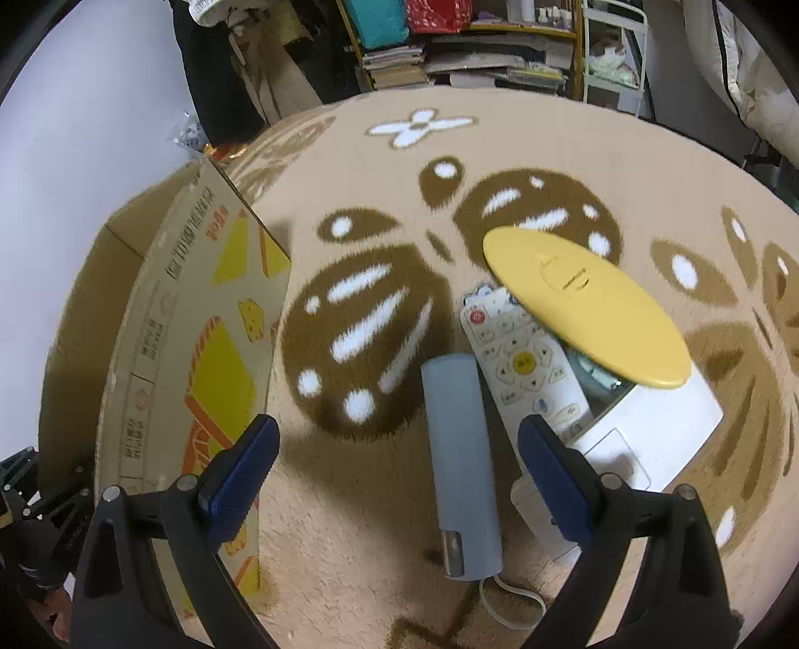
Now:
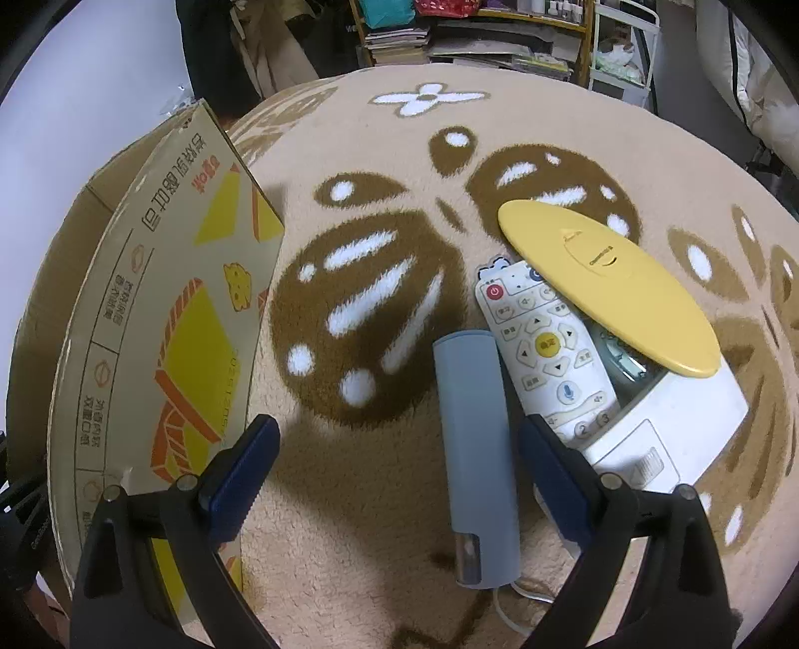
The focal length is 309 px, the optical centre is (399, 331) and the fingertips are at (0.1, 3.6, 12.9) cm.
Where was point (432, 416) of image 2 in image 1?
[423, 429]
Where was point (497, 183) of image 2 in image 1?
[482, 212]
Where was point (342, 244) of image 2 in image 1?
[343, 278]
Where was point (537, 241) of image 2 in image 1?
[514, 269]
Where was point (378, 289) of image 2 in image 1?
[375, 318]
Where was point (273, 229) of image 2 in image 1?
[280, 265]
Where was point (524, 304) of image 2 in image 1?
[503, 327]
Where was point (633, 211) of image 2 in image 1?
[615, 228]
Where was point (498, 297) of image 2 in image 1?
[480, 321]
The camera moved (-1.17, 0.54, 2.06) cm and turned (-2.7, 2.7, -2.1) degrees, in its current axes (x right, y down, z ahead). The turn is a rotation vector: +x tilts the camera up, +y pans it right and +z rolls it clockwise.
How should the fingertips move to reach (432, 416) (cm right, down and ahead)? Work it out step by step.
In image 1: (423, 429)
Lens distortion: small
Corrected for the turn = (423, 429) rotated by (2.7, -2.7, 2.1) degrees = (405, 414)
Shift in x = 405 − 432 = -27 px
Pixels from centre = 405 − 399 = 6 px
Depth = (focal length × move right − pixels from centre × move ahead) / shift = (309 × (-1.17) − 6 × 2.06) / (-27) = (-361.53 − 12.36) / (-27) = -373.89 / (-27) = 13.8 cm
Right of the camera = (x − centre x) × depth / focal length = (432 − 399) × 13.8 / 309 = 1.5 cm
Down from the camera = (y − centre y) × depth / focal length = (416 − 331) × 13.8 / 309 = 3.8 cm
From the fingertips = (right, down, depth) − fingertips = (1.5, 3.8, 13.8) − (0.1, 3.6, 12.9) = (1.4, 0.2, 0.9) cm
Would closing now pinch that exact spot? maybe
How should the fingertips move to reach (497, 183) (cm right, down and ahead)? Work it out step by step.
In image 1: (482, 212)
Lens distortion: too large to triangulate
Depth by eye ≈ 17.5 cm
Right of the camera ≈ 6.2 cm
Down from the camera ≈ -9.5 cm
From the fingertips = (right, down, depth) − fingertips = (6.2, -9.5, 17.5) − (0.1, 3.6, 12.9) = (6.1, -13.1, 4.6) cm
Would closing now pinch that exact spot? no
